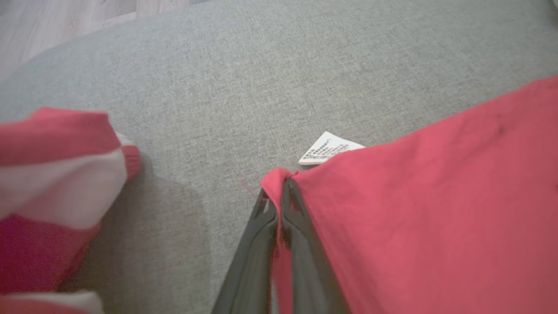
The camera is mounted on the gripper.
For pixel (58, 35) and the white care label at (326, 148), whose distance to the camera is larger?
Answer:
pixel (58, 35)
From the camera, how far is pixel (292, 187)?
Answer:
9.5 cm
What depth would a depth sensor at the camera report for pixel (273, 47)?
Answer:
15.1 cm
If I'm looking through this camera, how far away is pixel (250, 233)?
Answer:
7.2 cm
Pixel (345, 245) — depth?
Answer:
9.5 cm
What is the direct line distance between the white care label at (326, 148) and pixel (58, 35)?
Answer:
122.6 cm
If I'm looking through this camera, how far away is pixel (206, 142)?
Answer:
12.2 cm
